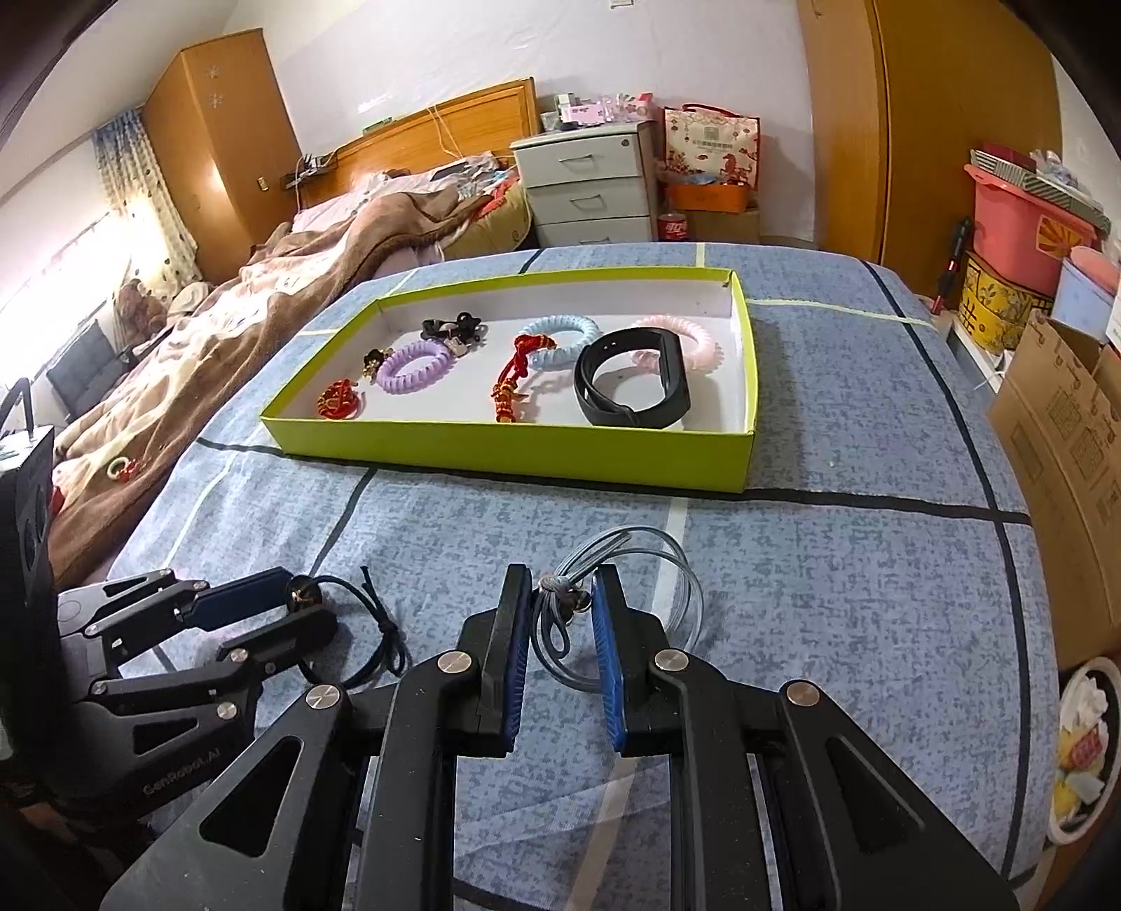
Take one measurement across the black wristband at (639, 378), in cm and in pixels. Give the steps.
Physical size ≈ 5.2 cm
Opposite edges: (574, 389), (685, 371)
Size in pixels = √((685 − 574)² + (389 − 371)²) = 112 px
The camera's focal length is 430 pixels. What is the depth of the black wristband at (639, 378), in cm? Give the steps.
Distance from the camera = focal length × physical size ÷ size in pixels = 430 × 5.2 ÷ 112 = 20.0 cm
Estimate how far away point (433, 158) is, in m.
1.463
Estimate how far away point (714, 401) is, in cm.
19.9
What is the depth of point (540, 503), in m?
0.179
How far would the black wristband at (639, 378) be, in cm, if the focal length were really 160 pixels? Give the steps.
Distance from the camera = focal length × physical size ÷ size in pixels = 160 × 5.2 ÷ 112 = 7.4 cm
